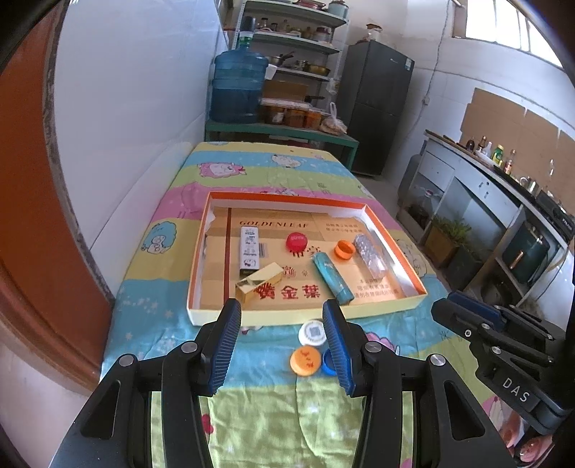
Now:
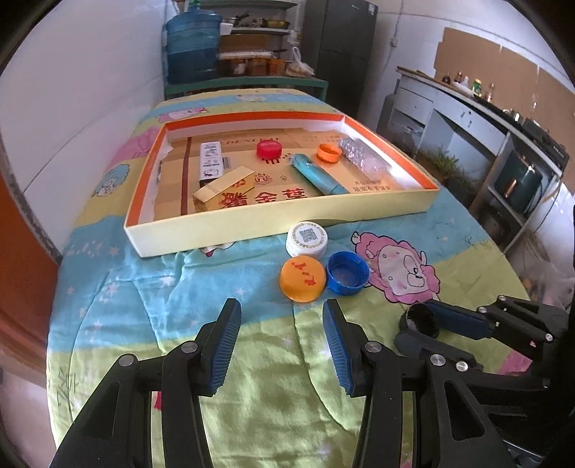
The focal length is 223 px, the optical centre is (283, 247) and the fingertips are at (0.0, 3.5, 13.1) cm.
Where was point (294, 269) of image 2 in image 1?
[301, 356]
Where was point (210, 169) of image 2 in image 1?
[249, 259]
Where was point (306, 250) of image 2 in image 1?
[311, 342]
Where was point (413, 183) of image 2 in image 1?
[407, 282]
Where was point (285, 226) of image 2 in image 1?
[300, 321]
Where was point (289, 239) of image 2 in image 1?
[301, 332]
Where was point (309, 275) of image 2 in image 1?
[310, 360]
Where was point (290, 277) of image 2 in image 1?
[298, 361]
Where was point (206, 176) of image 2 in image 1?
[246, 265]
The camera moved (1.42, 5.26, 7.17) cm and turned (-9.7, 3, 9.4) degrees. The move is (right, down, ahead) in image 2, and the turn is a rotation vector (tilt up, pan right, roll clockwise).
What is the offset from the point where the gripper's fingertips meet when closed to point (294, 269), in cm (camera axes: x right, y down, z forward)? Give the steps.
Same point in image 1: (301, 356)
Lens distortion: too large to triangulate
Depth by eye: about 14.0 cm
Right of the camera = (x - centre x) * depth / focal length = (294 - 283) * 14.0 / 223 = 0.7 cm
Down from the camera = (y - centre y) * depth / focal length = (269 - 247) * 14.0 / 223 = 1.4 cm
Offset = (right, down, depth) - fingertips = (0.7, 1.4, 14.0) - (0.0, 3.5, 13.1) = (0.7, -2.1, 0.9) cm
Between the fingers? maybe
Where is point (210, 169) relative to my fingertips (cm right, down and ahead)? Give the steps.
Same point in image 1: (249, 259)
Lens distortion: too large to triangulate
Depth by eye: about 20.0 cm
Right of the camera: about -7.1 cm
Down from the camera: about -7.6 cm
Offset = (right, down, depth) - fingertips = (-7.1, -7.6, 20.0) - (0.0, 3.5, 13.1) = (-7.1, -11.1, 6.9) cm
Between the fingers? no
